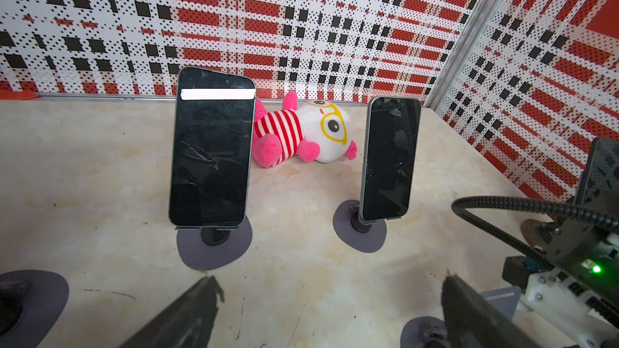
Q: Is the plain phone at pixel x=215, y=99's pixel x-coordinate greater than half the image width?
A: no
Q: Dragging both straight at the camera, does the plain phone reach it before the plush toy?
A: yes
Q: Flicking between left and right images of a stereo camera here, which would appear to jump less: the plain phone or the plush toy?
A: the plush toy
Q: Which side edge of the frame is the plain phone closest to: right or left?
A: left
